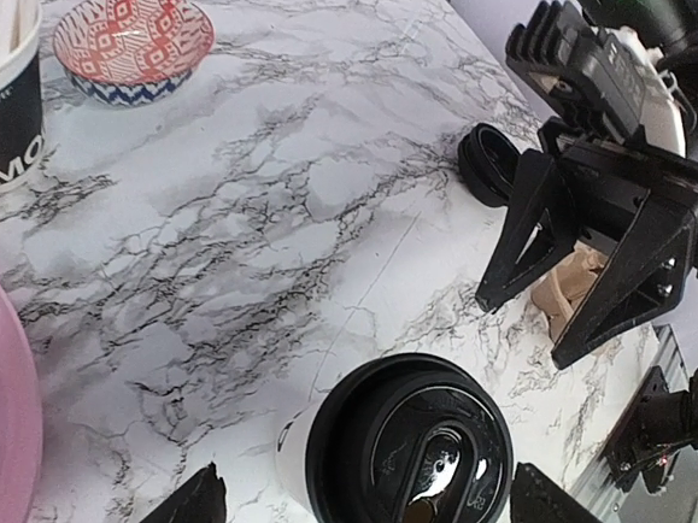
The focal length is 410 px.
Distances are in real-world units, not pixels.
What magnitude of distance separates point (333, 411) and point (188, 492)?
0.210 ft

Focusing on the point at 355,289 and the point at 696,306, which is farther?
the point at 696,306

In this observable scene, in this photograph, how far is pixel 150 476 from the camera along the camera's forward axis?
7.23 inches

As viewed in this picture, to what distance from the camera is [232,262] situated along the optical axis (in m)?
0.256

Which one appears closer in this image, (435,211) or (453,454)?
(453,454)

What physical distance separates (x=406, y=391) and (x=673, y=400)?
1.379 feet

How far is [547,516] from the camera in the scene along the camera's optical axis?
6.5 cm

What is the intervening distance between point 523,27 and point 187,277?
0.723 feet

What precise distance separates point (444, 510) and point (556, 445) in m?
0.259

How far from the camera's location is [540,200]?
0.174 meters

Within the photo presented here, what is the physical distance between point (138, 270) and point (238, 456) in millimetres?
126

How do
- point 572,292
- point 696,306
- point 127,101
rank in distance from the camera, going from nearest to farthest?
point 127,101, point 572,292, point 696,306

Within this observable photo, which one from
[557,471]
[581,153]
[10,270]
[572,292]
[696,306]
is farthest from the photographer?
[696,306]

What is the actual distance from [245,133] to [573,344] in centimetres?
26.7

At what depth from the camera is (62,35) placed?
0.207 m

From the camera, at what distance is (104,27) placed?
247 mm

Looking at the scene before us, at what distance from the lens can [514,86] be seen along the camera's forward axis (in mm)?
544

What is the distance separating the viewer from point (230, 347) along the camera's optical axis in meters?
0.234

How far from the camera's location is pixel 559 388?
337 millimetres

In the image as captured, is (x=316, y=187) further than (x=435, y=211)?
No

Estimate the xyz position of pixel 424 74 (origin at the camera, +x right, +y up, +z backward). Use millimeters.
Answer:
(88, 223, -444)

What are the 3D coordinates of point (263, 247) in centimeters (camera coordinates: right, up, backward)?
(-5.7, 0.9, -26.9)

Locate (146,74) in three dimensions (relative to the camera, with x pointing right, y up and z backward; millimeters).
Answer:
(-160, 149, -273)
